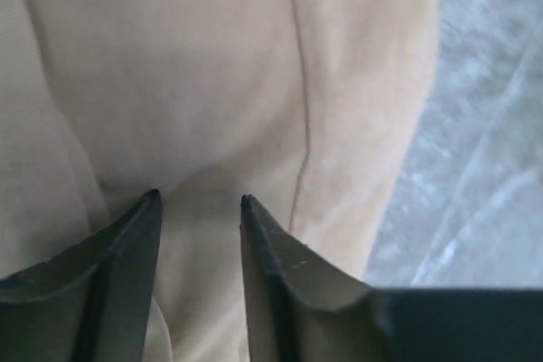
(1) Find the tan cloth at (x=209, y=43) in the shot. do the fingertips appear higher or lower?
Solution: lower
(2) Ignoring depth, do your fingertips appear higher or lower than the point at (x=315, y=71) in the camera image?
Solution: lower
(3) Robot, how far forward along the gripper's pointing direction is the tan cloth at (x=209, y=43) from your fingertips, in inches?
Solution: ~1.4 inches
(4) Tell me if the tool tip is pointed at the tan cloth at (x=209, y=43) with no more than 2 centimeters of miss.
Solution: no
